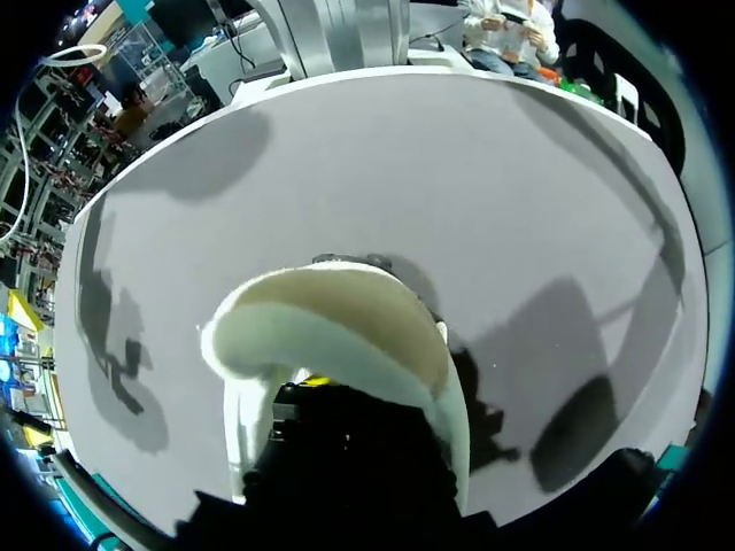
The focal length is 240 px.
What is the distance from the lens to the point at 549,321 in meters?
0.13

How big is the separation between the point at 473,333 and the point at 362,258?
0.09 m

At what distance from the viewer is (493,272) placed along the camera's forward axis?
0.14 metres

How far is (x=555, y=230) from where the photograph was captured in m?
0.14

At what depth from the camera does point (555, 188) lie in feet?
0.50

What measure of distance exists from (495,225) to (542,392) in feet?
0.41

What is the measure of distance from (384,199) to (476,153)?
0.310ft

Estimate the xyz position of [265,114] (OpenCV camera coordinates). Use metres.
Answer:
(-0.104, -0.180, 0.218)

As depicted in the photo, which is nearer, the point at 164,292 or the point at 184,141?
the point at 164,292

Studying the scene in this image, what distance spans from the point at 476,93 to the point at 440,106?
0.06 meters

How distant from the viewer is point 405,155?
176 mm

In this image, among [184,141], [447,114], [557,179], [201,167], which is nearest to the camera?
[557,179]

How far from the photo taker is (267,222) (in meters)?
0.17

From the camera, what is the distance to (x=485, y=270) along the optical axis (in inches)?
5.72

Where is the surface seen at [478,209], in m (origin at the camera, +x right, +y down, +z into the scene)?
(0.087, -0.046, 0.157)

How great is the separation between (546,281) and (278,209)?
208 millimetres

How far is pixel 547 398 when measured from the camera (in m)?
0.12

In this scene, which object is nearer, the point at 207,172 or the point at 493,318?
the point at 493,318

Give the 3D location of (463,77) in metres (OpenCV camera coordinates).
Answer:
(0.129, -0.240, 0.204)

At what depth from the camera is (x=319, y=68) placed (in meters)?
0.43

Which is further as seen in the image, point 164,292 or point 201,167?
point 201,167

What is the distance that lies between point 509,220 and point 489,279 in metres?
0.05

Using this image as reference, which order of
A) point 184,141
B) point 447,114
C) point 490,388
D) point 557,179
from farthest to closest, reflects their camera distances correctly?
1. point 184,141
2. point 447,114
3. point 557,179
4. point 490,388
